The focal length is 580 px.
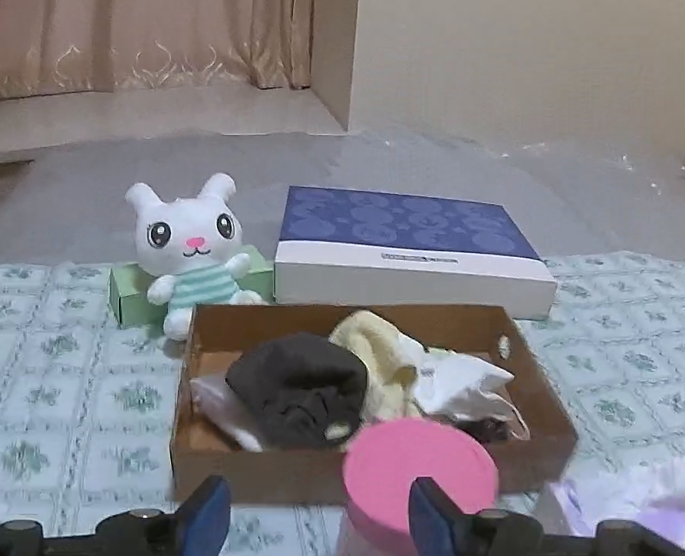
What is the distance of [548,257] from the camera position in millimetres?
905

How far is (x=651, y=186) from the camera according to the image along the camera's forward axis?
54.46 inches

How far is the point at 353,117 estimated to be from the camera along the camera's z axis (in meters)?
1.481

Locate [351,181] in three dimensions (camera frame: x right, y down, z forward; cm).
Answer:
(1.8, -18.9, 110.9)

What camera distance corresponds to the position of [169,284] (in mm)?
601

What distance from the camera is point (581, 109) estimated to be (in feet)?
5.165

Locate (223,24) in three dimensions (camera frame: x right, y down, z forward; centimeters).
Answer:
(-43.1, -96.0, 197.0)

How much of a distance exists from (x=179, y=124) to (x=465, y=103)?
0.788 m

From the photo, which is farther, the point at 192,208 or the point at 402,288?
the point at 402,288

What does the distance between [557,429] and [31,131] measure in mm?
1590

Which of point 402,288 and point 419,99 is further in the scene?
point 419,99

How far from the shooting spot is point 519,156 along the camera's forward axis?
1423 millimetres

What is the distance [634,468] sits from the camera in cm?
39.5

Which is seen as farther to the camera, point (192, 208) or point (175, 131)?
point (175, 131)

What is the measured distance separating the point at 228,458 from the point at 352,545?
127 millimetres

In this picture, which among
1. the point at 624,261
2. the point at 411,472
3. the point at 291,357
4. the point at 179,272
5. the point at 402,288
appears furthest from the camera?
the point at 624,261

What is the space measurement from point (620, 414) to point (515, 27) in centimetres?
121.5

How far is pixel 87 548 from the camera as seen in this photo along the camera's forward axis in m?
0.079

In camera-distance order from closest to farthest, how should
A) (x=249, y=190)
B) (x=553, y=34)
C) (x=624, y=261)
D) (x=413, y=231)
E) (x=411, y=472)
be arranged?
1. (x=411, y=472)
2. (x=413, y=231)
3. (x=624, y=261)
4. (x=249, y=190)
5. (x=553, y=34)

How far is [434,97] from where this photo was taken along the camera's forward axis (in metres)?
1.487

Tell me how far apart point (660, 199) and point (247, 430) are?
49.84 inches

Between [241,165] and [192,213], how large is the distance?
22.13 inches

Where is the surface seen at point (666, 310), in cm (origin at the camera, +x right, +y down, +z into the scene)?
(50.2, 3.6, 78.3)
